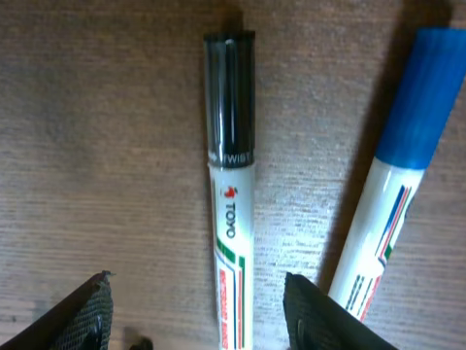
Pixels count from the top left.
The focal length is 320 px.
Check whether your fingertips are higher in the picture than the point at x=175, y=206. no
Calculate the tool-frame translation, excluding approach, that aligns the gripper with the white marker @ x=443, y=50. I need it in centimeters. right: 6.5, up: 6.7
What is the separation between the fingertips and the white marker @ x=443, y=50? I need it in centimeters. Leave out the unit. 9.5
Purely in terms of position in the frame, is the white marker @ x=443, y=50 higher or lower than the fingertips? higher
